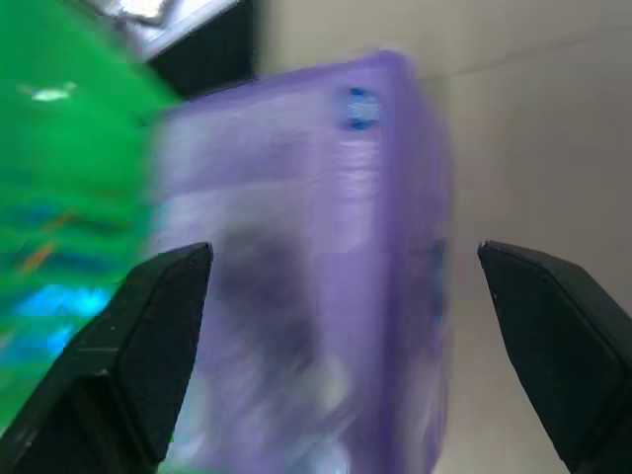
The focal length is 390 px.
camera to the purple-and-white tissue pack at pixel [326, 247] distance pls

about 9.7cm

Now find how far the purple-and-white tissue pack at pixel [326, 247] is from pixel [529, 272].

about 4.5cm

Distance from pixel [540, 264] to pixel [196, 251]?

about 7.3cm

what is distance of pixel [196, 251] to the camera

about 8.8cm

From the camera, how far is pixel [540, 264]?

about 7.7cm

